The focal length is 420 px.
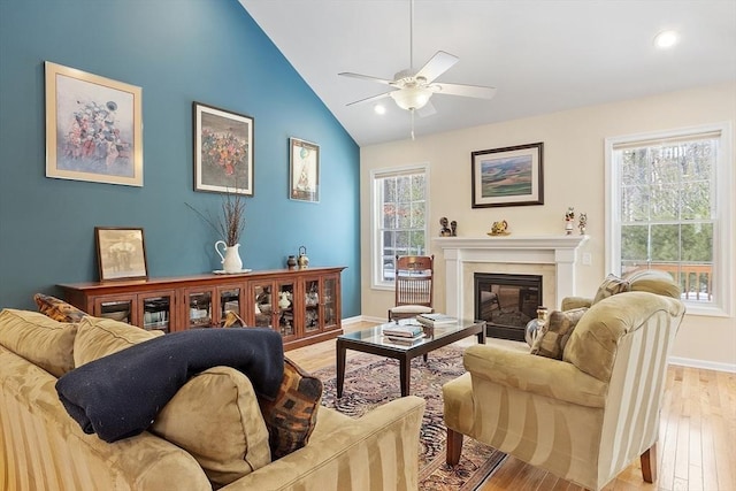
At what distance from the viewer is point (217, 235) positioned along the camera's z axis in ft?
14.4

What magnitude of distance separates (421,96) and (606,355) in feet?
6.88

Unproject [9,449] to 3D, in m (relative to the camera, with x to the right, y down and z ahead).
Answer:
(-1.26, 0.71, 1.47)

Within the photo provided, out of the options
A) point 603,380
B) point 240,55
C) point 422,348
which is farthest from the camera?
point 240,55

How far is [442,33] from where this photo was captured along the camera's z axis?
159 inches

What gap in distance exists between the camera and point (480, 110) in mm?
4961

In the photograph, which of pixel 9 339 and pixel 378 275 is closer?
pixel 9 339

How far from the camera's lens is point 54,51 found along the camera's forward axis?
128 inches

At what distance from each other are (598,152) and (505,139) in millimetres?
1030

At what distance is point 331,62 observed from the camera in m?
4.84

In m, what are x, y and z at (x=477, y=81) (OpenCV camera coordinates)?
(1.19, -1.78, 4.54)

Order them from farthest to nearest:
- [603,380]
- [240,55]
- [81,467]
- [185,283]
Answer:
[240,55], [185,283], [603,380], [81,467]

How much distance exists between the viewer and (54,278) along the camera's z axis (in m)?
3.26

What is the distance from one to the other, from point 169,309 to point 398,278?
8.78 feet

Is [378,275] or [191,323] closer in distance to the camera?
[191,323]

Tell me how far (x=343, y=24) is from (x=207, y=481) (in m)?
4.40

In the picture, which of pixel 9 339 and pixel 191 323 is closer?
pixel 9 339

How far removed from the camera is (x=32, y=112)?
10.3ft

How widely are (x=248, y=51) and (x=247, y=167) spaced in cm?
128

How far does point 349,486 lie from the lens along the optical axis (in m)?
1.11

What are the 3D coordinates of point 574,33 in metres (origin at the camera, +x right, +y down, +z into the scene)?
(1.83, -1.88, 3.72)

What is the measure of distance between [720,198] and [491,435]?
138 inches

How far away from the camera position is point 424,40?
4168mm
